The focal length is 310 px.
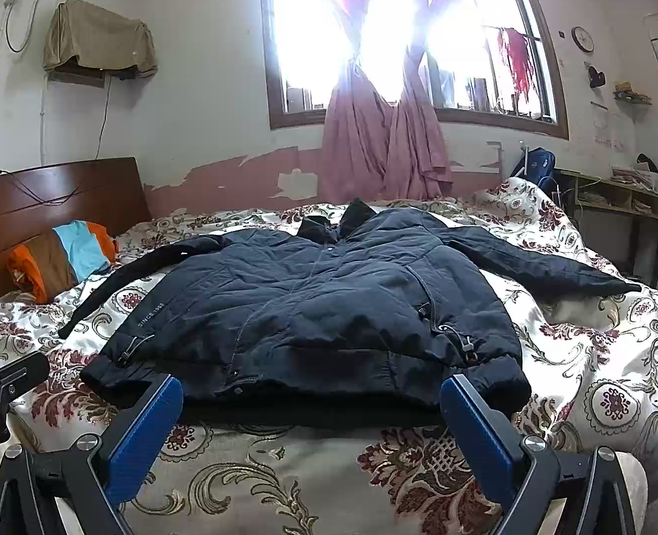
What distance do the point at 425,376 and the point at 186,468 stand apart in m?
0.250

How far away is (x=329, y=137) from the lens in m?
1.530

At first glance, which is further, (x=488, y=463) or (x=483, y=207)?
(x=483, y=207)

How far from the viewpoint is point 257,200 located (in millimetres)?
1695

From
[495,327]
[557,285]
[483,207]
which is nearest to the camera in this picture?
[495,327]

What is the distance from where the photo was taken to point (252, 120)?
60.75 inches

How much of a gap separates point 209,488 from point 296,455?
92 millimetres

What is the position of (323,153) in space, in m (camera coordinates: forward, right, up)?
(1.568, -0.023, 0.613)

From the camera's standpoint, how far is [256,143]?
1590mm

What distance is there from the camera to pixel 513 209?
1.233m

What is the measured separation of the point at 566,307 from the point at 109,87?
2.302 m

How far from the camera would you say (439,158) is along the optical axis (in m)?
1.497

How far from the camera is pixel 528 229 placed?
43.91 inches

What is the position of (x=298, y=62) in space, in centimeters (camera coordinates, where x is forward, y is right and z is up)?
(144.9, -15.2, 117.2)

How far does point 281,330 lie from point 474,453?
21.9 centimetres

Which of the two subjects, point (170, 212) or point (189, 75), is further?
point (170, 212)

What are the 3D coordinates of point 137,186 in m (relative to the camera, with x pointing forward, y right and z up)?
(1.552, -1.148, 0.517)

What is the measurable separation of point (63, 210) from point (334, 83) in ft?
4.896

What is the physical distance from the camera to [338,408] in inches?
9.75

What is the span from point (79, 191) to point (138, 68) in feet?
2.916

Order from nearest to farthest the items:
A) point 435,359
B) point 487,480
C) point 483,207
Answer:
point 487,480 < point 435,359 < point 483,207

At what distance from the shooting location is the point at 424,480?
21.0 cm
